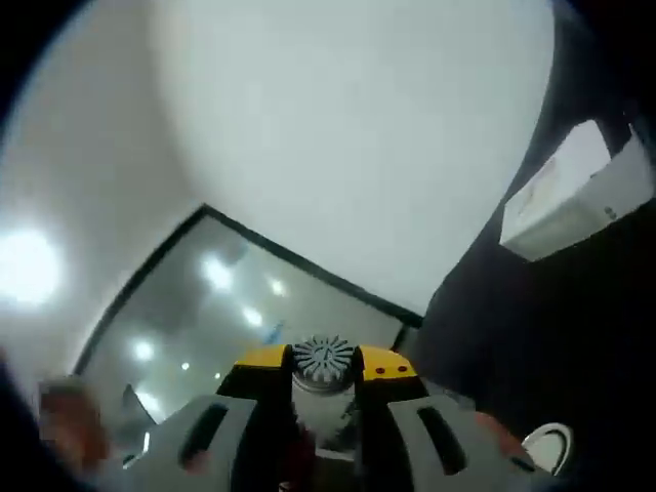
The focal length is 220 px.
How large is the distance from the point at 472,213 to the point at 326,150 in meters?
0.458

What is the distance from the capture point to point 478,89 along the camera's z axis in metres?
0.269

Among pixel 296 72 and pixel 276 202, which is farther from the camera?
pixel 276 202

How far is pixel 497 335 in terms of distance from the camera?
0.219 m

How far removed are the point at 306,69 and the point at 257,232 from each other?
0.978 metres

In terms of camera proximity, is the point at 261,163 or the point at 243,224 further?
the point at 243,224

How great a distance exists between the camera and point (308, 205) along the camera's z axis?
32.96 inches

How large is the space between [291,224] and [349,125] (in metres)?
0.577

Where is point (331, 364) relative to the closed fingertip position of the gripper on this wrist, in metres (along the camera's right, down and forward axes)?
(-0.008, 0.003, -0.033)

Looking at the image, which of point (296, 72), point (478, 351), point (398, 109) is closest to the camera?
point (478, 351)

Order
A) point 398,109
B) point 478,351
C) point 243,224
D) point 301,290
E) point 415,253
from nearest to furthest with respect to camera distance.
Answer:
1. point 478,351
2. point 398,109
3. point 415,253
4. point 301,290
5. point 243,224

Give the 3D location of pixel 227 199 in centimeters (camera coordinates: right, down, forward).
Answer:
(-59.7, -27.8, 119.3)

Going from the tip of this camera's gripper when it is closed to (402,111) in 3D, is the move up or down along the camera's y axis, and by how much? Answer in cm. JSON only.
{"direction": "up", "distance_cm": 36.7}

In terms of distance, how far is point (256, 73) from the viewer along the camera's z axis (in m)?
0.502

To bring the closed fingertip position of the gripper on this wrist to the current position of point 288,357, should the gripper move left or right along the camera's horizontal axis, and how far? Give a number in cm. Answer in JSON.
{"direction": "left", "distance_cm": 3.0}

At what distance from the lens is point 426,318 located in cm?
68.7

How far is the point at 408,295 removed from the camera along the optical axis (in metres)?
0.883

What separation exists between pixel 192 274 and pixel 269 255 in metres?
0.494

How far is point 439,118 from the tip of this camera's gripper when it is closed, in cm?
48.2

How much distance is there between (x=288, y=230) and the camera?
1.043 m

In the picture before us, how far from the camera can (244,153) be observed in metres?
0.814

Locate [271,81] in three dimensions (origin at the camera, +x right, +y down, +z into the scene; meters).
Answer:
(-0.168, -0.504, 0.509)

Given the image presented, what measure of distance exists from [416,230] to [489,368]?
19.31 inches

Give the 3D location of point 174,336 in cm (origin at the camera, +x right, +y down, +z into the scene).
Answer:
(-79.8, 48.4, 86.4)

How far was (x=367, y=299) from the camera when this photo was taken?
1.016m

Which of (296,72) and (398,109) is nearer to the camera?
(398,109)

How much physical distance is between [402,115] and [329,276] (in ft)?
2.739
